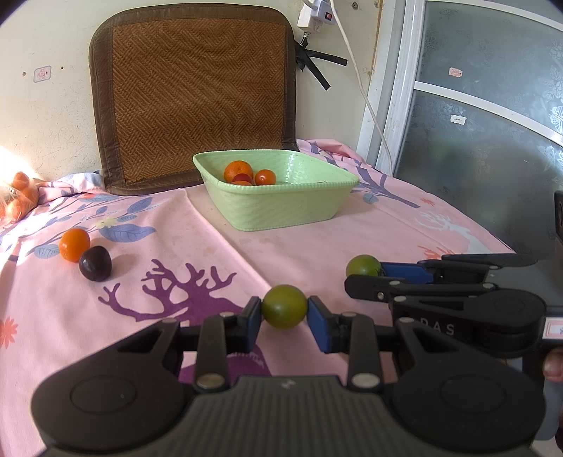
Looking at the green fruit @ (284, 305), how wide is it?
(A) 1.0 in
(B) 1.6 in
A
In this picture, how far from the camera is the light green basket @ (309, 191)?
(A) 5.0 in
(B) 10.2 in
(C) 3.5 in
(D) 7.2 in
B
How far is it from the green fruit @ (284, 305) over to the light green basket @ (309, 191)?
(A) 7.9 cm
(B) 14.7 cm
B
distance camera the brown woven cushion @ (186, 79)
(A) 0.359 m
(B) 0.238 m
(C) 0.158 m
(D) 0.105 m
A
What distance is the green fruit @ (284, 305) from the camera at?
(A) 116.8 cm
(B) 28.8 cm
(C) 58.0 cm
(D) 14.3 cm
D
